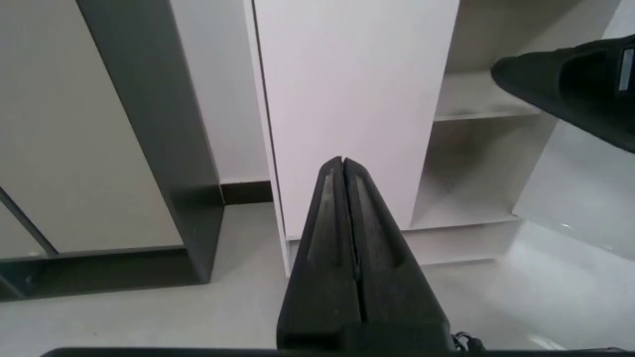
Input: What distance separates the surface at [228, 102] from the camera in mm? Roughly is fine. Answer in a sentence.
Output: The surface at [228, 102] lies at roughly 695 mm from the camera.
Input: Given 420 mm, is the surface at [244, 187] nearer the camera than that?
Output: No.
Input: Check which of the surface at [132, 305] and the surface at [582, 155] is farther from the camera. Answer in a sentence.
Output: When the surface at [132, 305] and the surface at [582, 155] are compared by camera distance, the farther is the surface at [132, 305].
